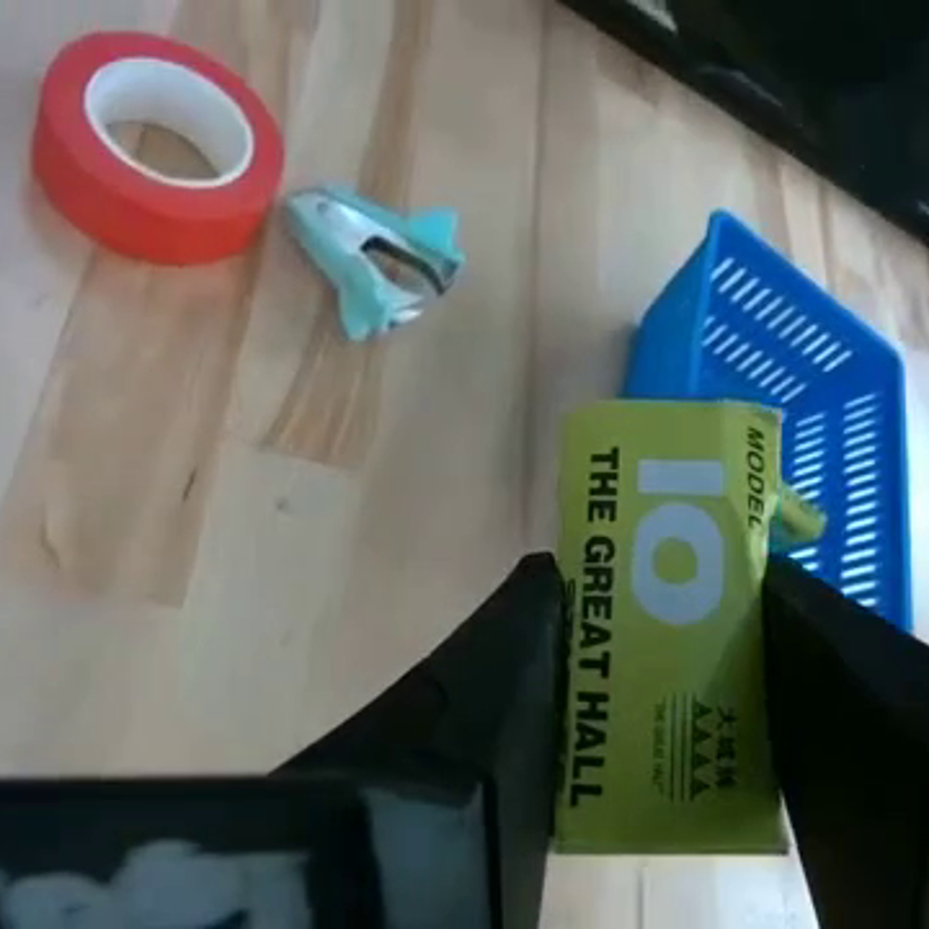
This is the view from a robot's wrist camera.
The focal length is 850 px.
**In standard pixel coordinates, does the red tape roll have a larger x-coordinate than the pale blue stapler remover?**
no

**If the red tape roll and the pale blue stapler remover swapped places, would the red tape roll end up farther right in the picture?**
yes

